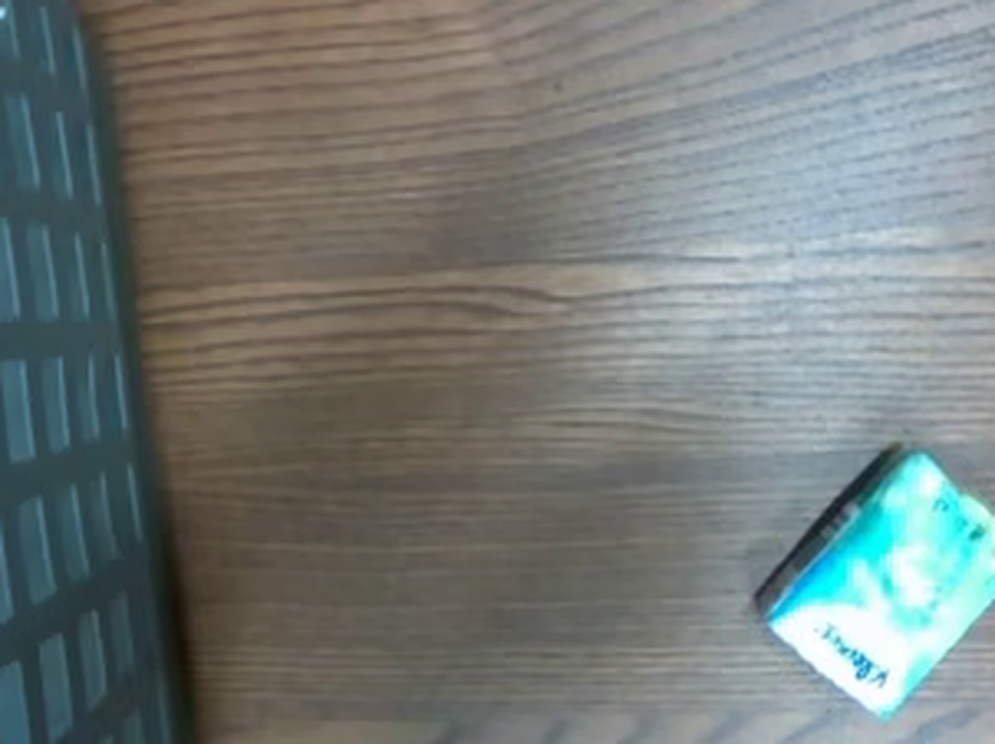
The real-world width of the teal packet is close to 7.0cm.
